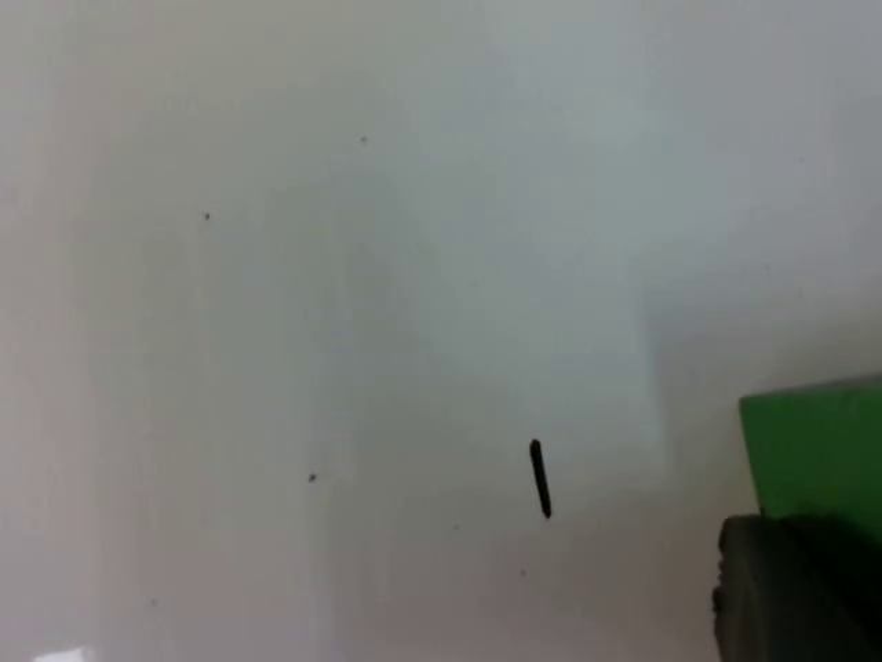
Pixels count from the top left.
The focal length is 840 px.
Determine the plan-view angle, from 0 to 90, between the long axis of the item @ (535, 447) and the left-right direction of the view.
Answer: 81°
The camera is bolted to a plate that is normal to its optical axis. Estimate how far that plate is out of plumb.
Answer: 80°
